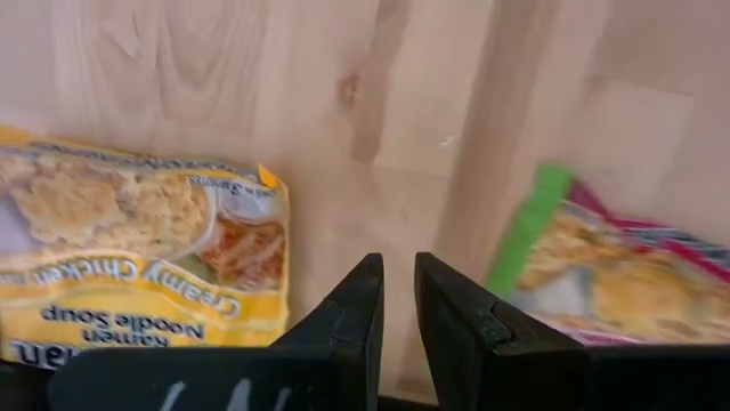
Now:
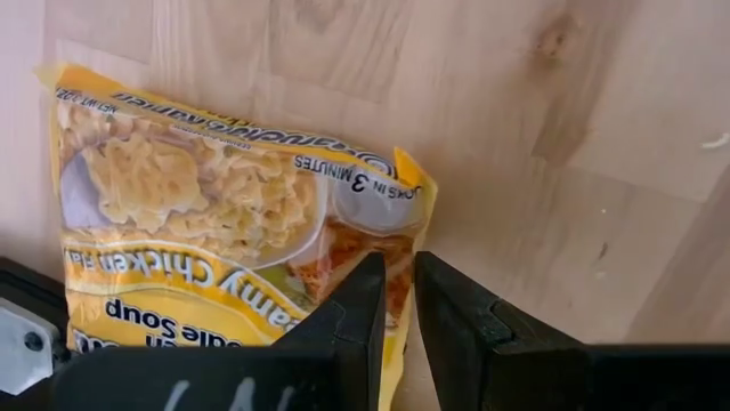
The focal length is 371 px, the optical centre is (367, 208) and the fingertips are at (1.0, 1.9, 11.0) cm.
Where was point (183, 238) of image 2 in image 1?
[108, 245]
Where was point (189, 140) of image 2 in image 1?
[107, 174]
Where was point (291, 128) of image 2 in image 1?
[184, 156]
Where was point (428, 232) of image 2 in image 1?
[291, 217]
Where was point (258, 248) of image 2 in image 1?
[169, 243]
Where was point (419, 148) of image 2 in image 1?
[274, 162]
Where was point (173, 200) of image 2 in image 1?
[97, 218]
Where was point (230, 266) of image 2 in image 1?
[150, 260]
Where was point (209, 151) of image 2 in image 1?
[123, 179]
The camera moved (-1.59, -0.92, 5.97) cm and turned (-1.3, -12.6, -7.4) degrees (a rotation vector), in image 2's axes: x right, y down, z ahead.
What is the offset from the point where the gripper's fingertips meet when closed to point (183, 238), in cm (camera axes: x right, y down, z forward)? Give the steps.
Same point in image 1: (108, 245)
Lens distortion: small
Without the rotation = (108, 245) rotated by (1.3, 12.6, 7.4) degrees = (213, 208)
Shift in x = 213 - 183 = 30 px
Pixels from centre = 213 - 367 = -154 px
Depth = (focal length * move right - pixels from centre * move ahead) / shift = (371 * (-1.59) - (-154) * 5.97) / 30 = (-589.89 - (-919.38)) / 30 = 329.49 / 30 = 11.0 cm
Right of the camera = (x - centre x) * depth / focal length = (183 - 367) * 11.0 / 371 = -5.5 cm
Down from the camera = (y - centre y) * depth / focal length = (238 - 208) * 11.0 / 371 = 0.9 cm
From the fingertips = (right, down, depth) - fingertips = (-5.5, 0.9, 11.0) - (1.0, 1.9, 11.0) = (-6.5, -1.0, 0.0) cm
Between the fingers? no
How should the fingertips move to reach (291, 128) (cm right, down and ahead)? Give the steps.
Same point in image 1: (184, 156)
Lens distortion: small
Without the rotation = (184, 156) rotated by (1.3, 12.6, 7.4) degrees = (284, 135)
Shift in x = 284 - 291 = -7 px, too small to triangulate
Depth ~ 12.8 cm
Right of the camera = (x - centre x) * depth / focal length = (291 - 367) * 12.8 / 371 = -2.6 cm
Down from the camera = (y - centre y) * depth / focal length = (128 - 208) * 12.8 / 371 = -2.8 cm
From the fingertips = (right, down, depth) - fingertips = (-2.6, -2.8, 12.8) - (1.0, 1.9, 11.0) = (-3.6, -4.7, 1.8) cm
Between the fingers? no
